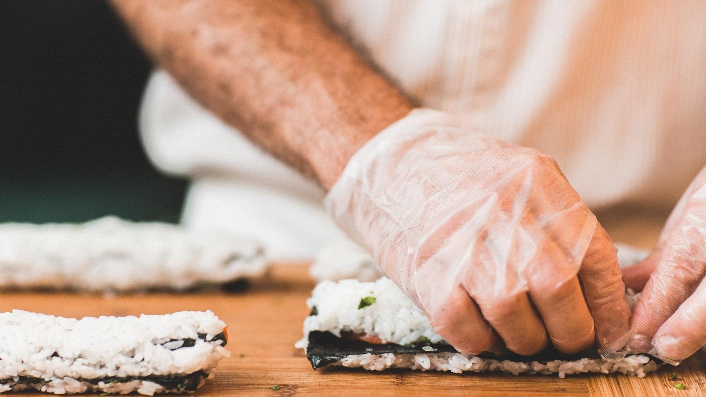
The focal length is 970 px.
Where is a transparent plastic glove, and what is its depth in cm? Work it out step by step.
Location: (482, 238)
Endpoints: (355, 154), (624, 331)
Size in pixels = sqrt((624 - 355)^2 + (331 - 154)^2) = 322 px
True size: about 15.6 cm
Distance = focal length * true size / size in pixels = 970 * 15.6 / 322 = 47.0 cm
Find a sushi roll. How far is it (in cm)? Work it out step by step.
Location: (414, 339)
Endpoints: (307, 319), (657, 367)
Size in pixels = sqrt((657 - 307)^2 + (367 - 319)^2) = 353 px
True size: about 18.5 cm
Distance = focal length * true size / size in pixels = 970 * 18.5 / 353 = 50.8 cm
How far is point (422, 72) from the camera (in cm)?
65.9
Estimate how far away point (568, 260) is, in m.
0.453
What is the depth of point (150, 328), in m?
0.476
